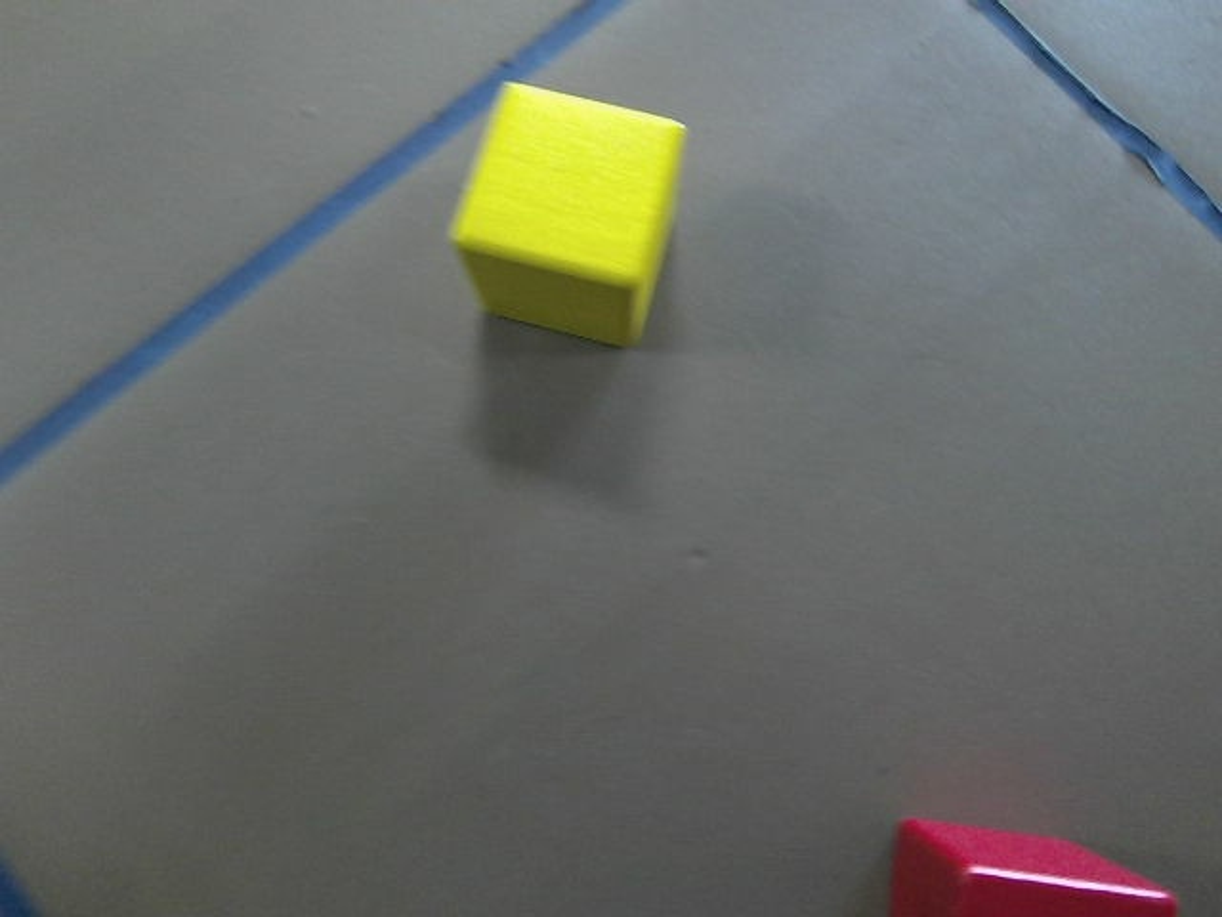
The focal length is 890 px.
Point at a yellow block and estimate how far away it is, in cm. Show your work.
Position in the image: (562, 220)
Endpoints: (537, 323), (592, 102)
Size in the image = √((592 - 537)² + (323 - 102)²) = 228 px
Actual size ≈ 6.6 cm
Depth = focal length × actual size / size in the image = 890 × 6.6 / 228 = 25.8 cm
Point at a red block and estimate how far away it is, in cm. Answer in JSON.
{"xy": [957, 870], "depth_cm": 22.0}
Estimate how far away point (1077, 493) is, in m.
0.278
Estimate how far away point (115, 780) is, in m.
0.260
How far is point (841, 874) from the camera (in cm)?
25.7
